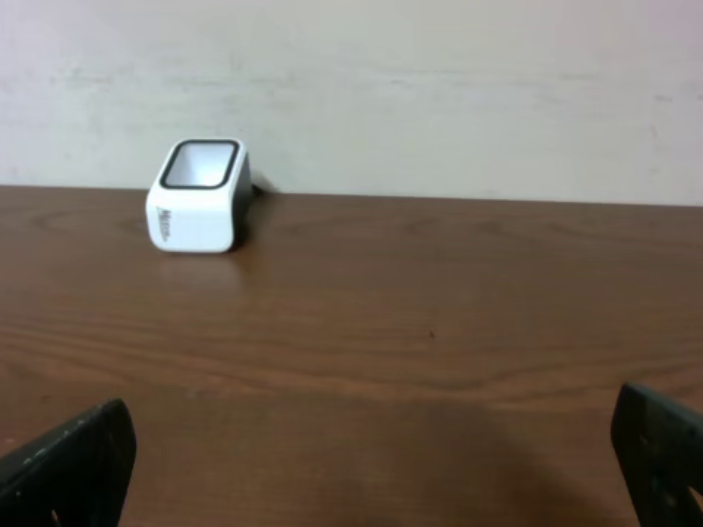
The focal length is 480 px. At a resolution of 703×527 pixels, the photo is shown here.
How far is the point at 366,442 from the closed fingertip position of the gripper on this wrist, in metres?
0.215

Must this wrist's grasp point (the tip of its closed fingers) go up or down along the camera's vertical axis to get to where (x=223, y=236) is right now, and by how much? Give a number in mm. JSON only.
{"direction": "up", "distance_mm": 62}

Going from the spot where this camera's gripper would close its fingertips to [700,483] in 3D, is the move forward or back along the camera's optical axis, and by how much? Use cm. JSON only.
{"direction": "back", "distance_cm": 2.5}

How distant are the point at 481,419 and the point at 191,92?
0.493m

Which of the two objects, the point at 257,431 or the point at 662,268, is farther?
the point at 662,268

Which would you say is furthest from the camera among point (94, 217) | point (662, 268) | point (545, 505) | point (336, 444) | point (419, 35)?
point (94, 217)

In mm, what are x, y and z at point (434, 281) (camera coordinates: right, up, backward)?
(78, -17, -446)

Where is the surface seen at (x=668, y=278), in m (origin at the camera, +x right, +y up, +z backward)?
(0.299, -0.015, -0.437)

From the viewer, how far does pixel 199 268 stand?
476 mm

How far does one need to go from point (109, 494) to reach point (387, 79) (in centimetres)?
52.3

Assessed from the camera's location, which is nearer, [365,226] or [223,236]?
[223,236]

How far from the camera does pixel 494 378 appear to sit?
0.338 m

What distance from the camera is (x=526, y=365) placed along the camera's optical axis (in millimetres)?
347

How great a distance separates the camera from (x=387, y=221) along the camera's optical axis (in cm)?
55.5

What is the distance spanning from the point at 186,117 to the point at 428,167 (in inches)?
12.03

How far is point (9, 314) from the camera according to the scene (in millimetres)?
420

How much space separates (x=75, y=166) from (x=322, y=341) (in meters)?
0.482

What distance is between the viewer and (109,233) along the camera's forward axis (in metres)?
0.546

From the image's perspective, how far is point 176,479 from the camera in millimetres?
278

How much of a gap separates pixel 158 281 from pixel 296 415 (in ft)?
0.730

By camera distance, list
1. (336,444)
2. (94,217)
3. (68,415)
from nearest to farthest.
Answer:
(336,444)
(68,415)
(94,217)

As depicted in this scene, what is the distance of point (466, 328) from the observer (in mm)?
385

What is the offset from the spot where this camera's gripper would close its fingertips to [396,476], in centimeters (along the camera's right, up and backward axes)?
(2.4, -8.9, -18.0)

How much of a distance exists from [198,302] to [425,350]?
8.09 inches

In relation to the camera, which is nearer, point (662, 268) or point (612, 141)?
point (662, 268)

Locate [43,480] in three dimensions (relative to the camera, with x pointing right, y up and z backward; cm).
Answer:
(-4.5, -3.2, -7.0)

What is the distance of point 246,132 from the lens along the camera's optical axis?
591mm
